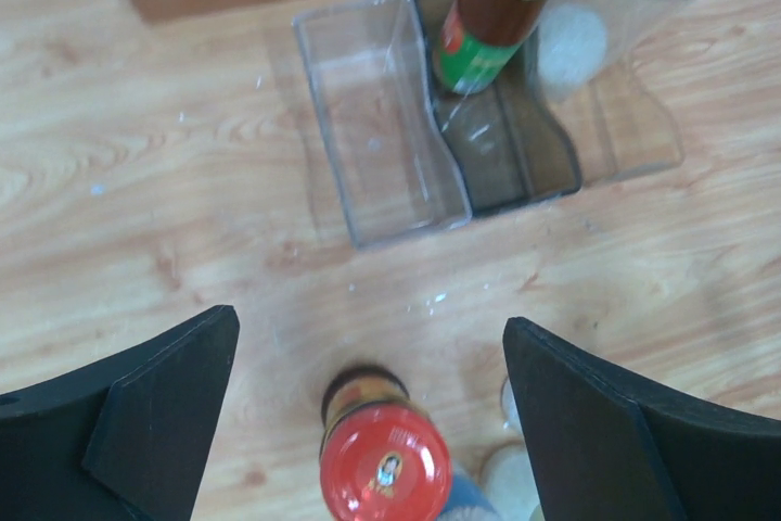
- the red-capped jar left-right offset: 9 mm right
